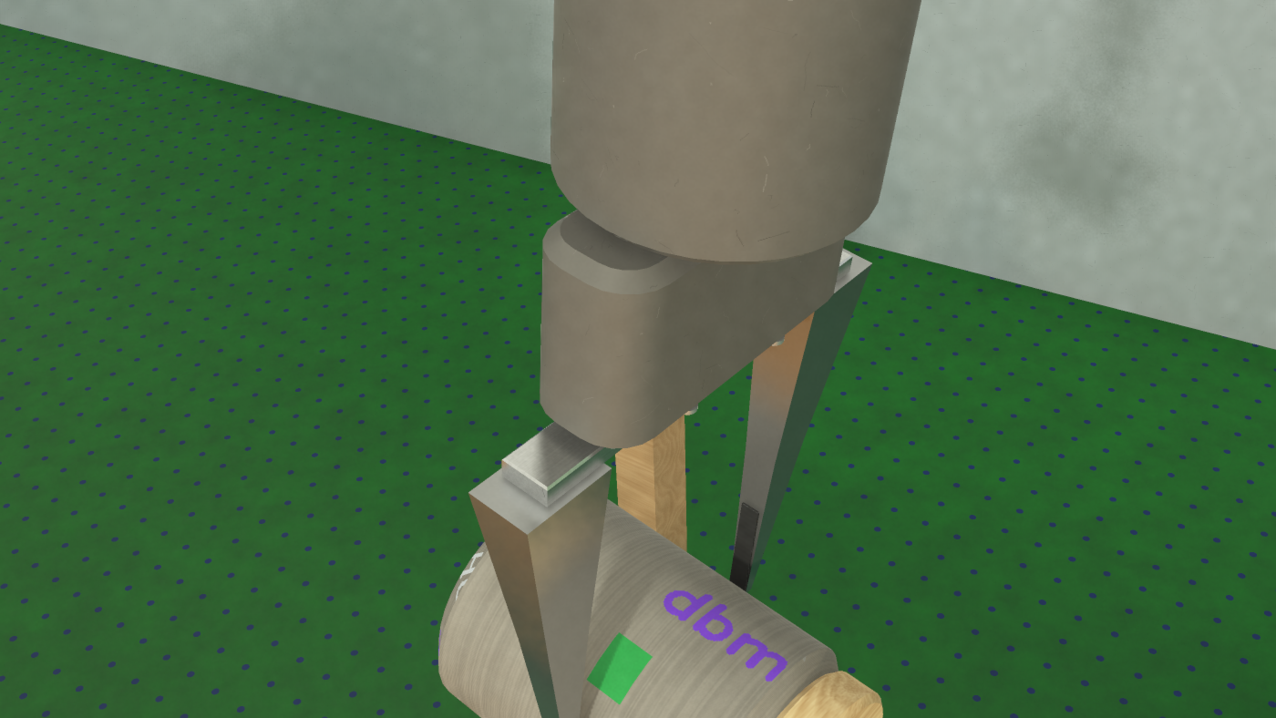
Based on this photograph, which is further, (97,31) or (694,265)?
(97,31)

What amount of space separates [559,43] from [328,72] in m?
2.943

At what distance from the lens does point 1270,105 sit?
6.775 feet

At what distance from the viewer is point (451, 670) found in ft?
1.355

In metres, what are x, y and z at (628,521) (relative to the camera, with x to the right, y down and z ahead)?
(-0.003, 0.050, 0.424)

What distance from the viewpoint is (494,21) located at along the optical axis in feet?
9.015

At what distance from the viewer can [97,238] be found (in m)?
2.692

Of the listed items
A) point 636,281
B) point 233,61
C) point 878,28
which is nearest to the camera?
point 878,28

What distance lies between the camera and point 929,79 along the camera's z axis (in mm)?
2329

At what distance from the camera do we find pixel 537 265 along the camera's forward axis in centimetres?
255.6

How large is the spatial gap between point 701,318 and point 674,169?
0.143ft

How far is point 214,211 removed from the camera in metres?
2.761

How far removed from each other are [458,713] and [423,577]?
0.825ft

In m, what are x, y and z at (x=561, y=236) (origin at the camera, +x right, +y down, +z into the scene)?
(-0.015, -0.025, 0.276)

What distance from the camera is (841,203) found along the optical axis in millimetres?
268

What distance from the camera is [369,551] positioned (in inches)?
76.95

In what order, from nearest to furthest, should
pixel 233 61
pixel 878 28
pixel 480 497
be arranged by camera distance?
pixel 878 28 < pixel 480 497 < pixel 233 61

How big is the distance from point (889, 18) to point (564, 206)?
2.504 m

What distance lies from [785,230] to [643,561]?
0.165 metres

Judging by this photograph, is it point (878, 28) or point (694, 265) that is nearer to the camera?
point (878, 28)

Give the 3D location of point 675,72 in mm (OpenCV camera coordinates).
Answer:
(7, -51, 243)

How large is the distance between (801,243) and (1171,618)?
5.614ft
